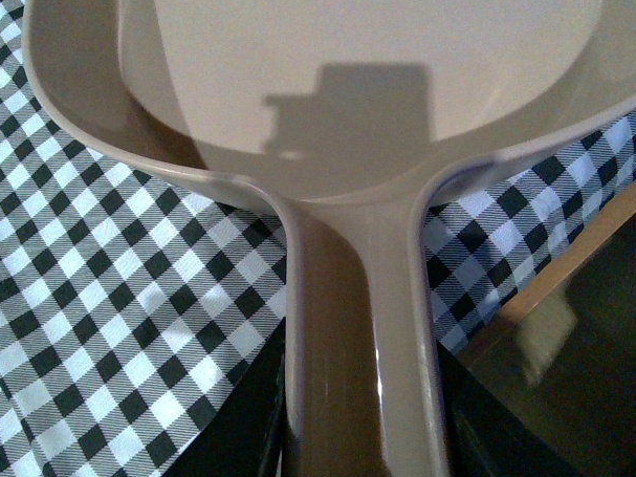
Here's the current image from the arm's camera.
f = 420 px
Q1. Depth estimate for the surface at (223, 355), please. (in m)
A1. 0.168 m

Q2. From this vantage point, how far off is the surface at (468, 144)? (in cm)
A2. 15.7 cm

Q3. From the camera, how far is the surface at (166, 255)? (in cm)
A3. 18.4 cm

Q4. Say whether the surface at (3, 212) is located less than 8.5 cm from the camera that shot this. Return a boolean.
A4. false

